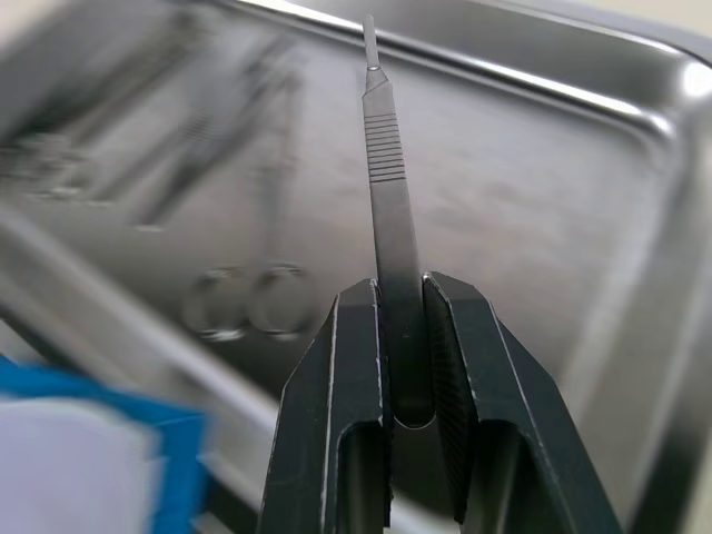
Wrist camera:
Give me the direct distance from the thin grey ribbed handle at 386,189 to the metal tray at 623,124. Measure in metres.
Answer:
Approximately 0.13 m.
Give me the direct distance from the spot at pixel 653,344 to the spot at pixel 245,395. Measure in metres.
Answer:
Approximately 0.12 m.
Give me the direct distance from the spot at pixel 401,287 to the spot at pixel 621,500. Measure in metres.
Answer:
Approximately 0.07 m.
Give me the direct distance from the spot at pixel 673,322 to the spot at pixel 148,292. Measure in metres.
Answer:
Approximately 0.16 m.
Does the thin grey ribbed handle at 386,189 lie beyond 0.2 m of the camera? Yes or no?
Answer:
no
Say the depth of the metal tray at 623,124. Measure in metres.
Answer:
Somewhere near 0.17 m.
